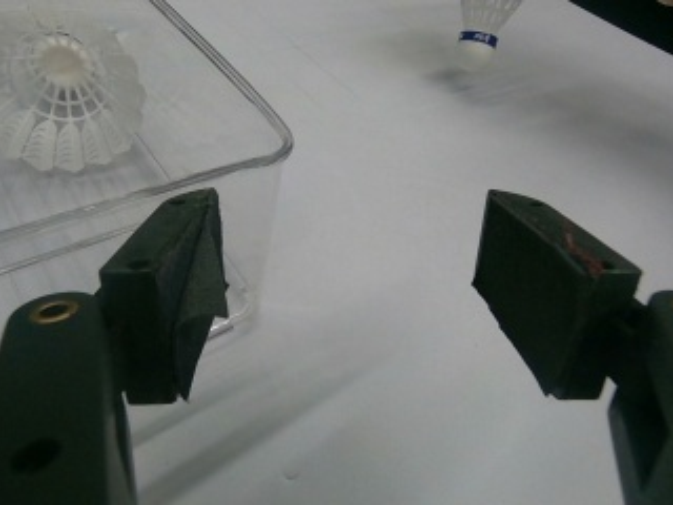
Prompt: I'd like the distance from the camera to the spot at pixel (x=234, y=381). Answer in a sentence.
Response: The estimated depth of the spot at pixel (x=234, y=381) from the camera is 15.1 centimeters.

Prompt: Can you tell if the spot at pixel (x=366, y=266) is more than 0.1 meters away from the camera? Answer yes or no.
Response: yes

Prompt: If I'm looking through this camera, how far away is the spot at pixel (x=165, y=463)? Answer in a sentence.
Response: The spot at pixel (x=165, y=463) lies at roughly 13.0 centimeters from the camera.

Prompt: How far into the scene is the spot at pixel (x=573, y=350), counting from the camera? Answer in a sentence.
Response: The spot at pixel (x=573, y=350) has a depth from the camera of 8.1 centimeters.

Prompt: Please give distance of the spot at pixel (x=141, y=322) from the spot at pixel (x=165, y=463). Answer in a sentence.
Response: The segment joining the spot at pixel (x=141, y=322) and the spot at pixel (x=165, y=463) has a length of 7.8 centimeters.

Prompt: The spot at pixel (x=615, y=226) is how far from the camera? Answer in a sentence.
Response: The spot at pixel (x=615, y=226) is at a depth of 26.5 centimeters.

